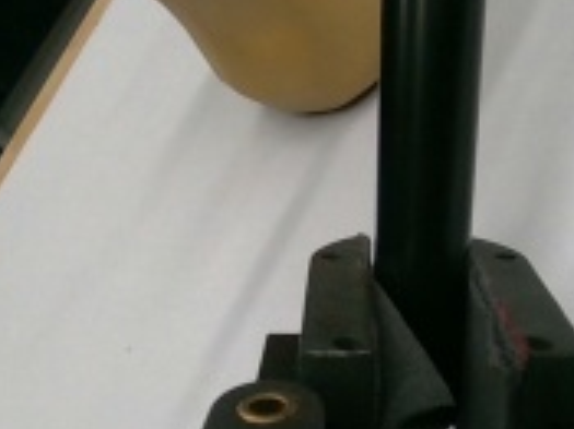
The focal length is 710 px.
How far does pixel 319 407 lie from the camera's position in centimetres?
7.0

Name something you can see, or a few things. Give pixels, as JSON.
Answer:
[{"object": "black rod", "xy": [434, 119]}]

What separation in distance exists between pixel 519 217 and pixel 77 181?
21.3cm

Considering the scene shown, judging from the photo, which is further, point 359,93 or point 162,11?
point 162,11

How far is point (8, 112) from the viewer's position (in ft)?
5.194

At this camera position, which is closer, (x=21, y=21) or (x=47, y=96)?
(x=47, y=96)

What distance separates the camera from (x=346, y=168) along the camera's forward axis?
0.186 meters

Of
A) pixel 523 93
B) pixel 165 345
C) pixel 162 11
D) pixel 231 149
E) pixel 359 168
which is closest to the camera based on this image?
pixel 523 93

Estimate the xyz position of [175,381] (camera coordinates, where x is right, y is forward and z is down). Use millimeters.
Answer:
(-30, 192, 45)

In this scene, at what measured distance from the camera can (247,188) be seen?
21.4 centimetres

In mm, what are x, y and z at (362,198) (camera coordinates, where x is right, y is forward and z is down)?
(19, 176, -4)

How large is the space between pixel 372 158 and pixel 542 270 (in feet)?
0.203

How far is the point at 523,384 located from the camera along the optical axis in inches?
2.77

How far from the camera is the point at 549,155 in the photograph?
0.142m

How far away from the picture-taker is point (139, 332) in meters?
0.216

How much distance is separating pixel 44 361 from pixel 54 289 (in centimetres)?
3.2

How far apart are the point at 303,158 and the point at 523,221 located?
77 millimetres

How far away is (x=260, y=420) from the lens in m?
0.068
